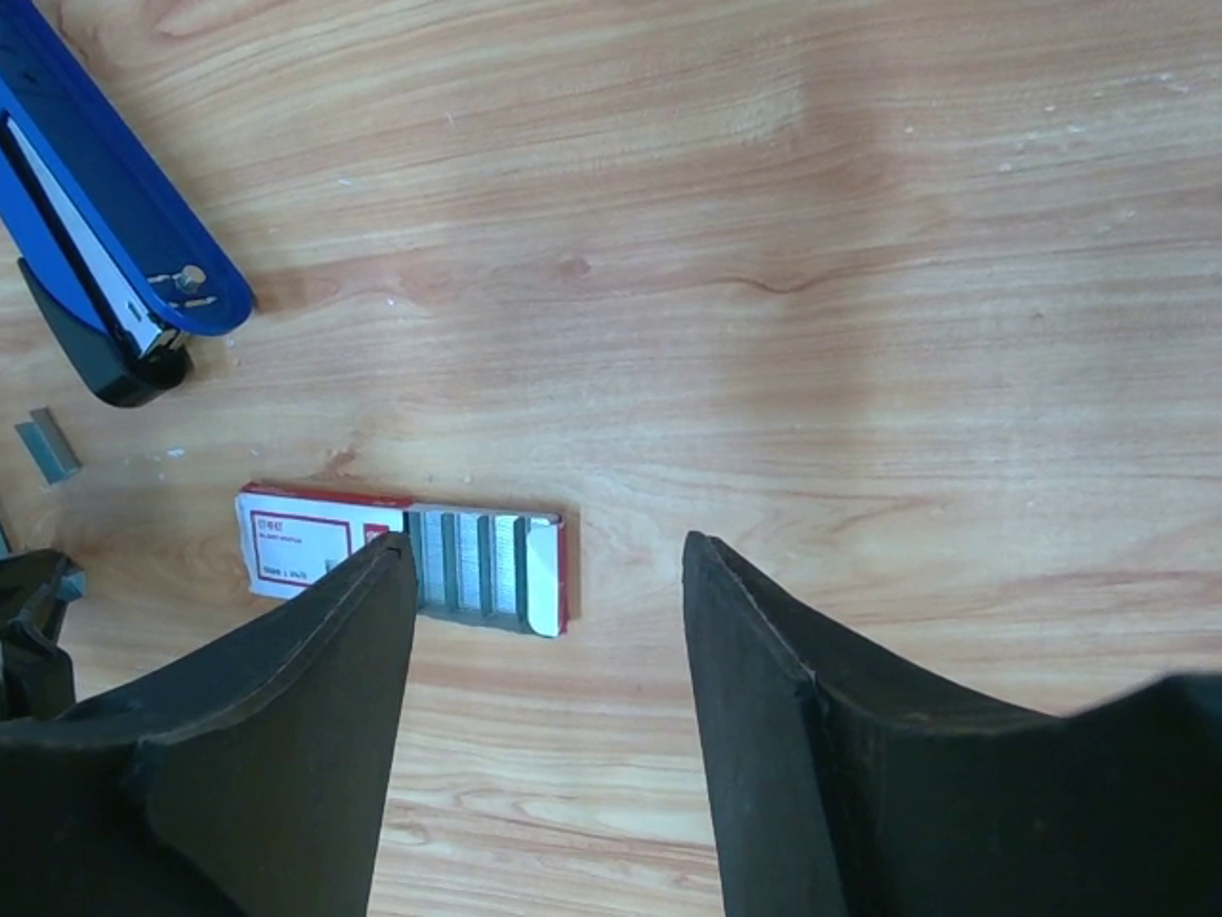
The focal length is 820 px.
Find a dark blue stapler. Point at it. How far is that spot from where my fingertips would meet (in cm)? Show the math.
Where the fingertips would meet: pixel (514, 553), depth ≈ 14.9 cm
Dark blue stapler: pixel (136, 285), depth ≈ 25.5 cm
Forward = object depth - fingertip depth = 25.5 - 14.9 = 10.6 cm
Right of the fingertips ≈ -12.3 cm
Down from the fingertips ≈ -7.1 cm
Straight-line distance = sqrt(forward^2 + right^2 + down^2) = sqrt(10.6^2 + (-12.3)^2 + (-7.1)^2) = 17.7 cm
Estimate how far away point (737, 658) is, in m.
0.102
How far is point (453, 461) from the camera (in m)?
0.271
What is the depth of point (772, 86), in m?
0.211
